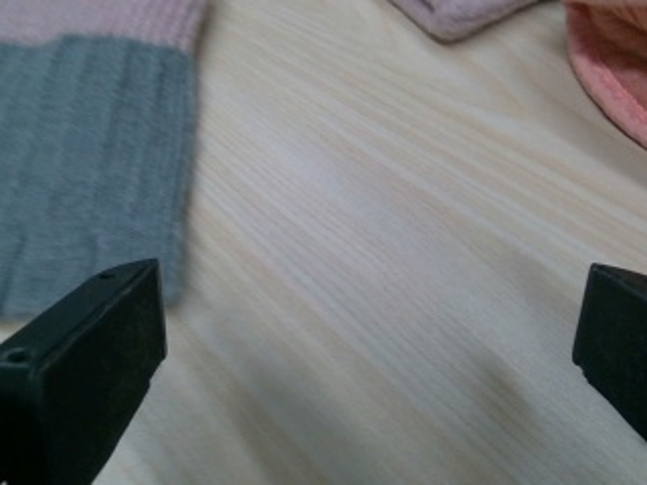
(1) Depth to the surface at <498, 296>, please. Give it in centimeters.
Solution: 12.7 cm
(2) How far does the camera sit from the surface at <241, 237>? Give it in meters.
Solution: 0.138 m
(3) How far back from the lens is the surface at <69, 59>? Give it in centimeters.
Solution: 15.7 cm
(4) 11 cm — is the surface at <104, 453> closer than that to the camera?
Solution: Yes
